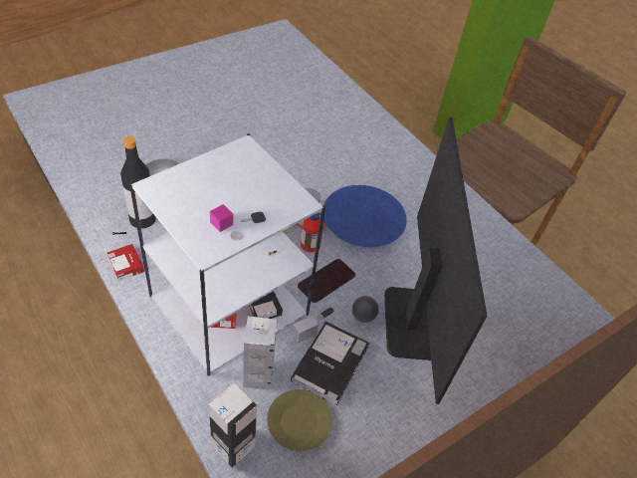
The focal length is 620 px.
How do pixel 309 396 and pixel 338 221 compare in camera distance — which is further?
pixel 338 221

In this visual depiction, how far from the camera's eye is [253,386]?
4.910 feet

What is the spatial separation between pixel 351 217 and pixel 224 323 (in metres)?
0.545

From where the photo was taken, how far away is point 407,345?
5.300 feet

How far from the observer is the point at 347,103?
2276mm

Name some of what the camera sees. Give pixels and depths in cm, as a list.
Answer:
- cube (221,218): 125.0 cm
- box (233,424): 121.8 cm

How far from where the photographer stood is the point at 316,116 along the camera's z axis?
2.209 meters

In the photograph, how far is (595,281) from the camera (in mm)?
2723

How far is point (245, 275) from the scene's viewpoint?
1.458 metres

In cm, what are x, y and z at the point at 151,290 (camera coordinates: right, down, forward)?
(-43.8, 13.5, 162.5)

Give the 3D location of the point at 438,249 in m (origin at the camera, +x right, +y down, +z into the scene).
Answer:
(0.283, 0.025, 1.479)

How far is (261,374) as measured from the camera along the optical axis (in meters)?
1.450

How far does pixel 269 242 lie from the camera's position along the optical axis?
1.531 m

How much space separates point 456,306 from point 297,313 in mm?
487

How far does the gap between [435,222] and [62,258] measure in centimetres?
165.1

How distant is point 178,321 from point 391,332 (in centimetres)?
55.4

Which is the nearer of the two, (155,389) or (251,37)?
(155,389)

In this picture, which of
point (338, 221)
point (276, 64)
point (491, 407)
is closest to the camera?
point (491, 407)
